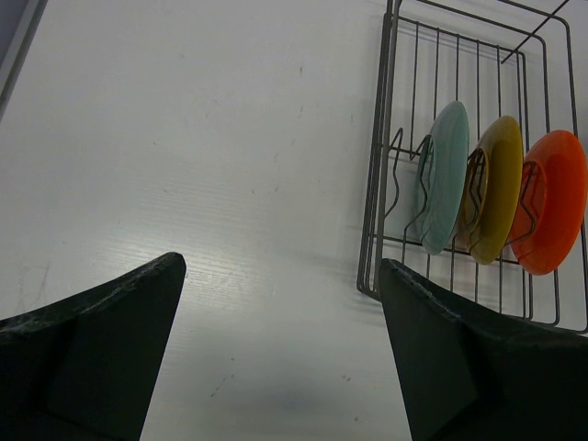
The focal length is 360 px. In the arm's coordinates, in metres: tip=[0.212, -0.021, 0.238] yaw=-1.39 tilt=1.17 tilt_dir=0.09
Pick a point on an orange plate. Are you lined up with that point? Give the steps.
Orange plate: pixel (554, 197)
Where the gripper would land, going straight down: (241, 300)
Gap right in the image ≈ 0.280 m
Gap up in the image ≈ 0.091 m
Image right, in the arm's axes = (cos(yaw), sin(yaw)) = (cos(-1.39), sin(-1.39)) = (0.180, -0.984)
Image up, in the arm's axes = (-sin(yaw), cos(yaw)) = (0.984, 0.180)
Move = gap right × image right + gap up × image up = 0.280 × (0.180, -0.984) + 0.091 × (0.984, 0.180) = (0.140, -0.259) m
New position = tip + move = (0.212, -0.021) + (0.140, -0.259) = (0.352, -0.280) m
Distance to move = √(0.140² + (-0.259)²) = 0.294 m
Lined up (within 0.02 m)? 0.294 ≥ 0.02, so no
